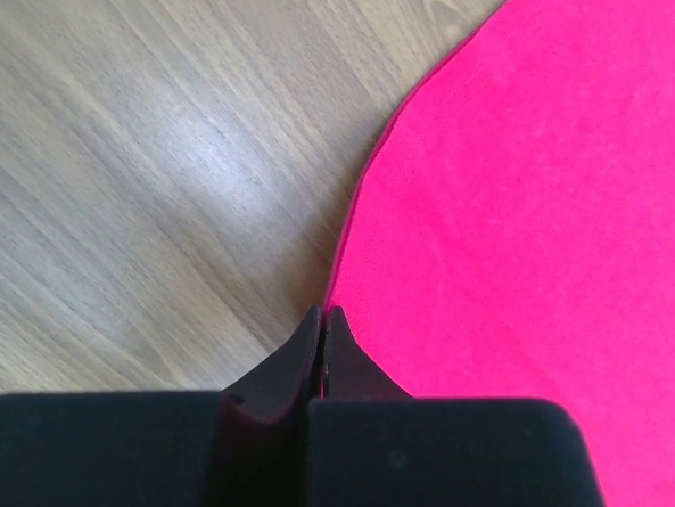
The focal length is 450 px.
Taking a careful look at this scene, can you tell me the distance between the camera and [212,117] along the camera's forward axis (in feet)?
0.63

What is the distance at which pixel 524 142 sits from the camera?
0.779ft

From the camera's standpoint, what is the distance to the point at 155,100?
0.607ft

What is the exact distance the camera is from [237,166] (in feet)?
0.65

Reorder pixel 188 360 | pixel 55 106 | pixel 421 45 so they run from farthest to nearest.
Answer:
pixel 421 45
pixel 188 360
pixel 55 106

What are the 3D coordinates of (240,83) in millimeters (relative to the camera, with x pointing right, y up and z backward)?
(-42, 74, -195)

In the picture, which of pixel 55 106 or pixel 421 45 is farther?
pixel 421 45

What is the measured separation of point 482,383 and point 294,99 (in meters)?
0.18

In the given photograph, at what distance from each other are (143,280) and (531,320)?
0.665 feet

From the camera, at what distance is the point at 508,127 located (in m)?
0.23

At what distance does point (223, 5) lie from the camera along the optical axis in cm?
19.0

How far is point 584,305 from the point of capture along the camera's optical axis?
26.1 centimetres

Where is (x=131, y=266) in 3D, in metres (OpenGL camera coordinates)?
(-0.087, -0.005, -0.188)

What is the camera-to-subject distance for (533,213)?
9.57 inches

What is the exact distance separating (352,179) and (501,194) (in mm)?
83

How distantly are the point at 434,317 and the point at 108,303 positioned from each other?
0.501 ft

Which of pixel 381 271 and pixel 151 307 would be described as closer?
pixel 151 307

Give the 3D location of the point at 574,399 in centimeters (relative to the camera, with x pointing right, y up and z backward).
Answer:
(14.5, -8.9, -26.6)

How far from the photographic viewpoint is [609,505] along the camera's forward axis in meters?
0.29

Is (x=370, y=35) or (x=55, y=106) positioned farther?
(x=370, y=35)

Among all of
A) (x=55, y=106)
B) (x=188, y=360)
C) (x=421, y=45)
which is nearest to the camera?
(x=55, y=106)

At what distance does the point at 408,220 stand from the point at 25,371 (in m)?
0.18

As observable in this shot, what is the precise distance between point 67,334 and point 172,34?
0.13 m
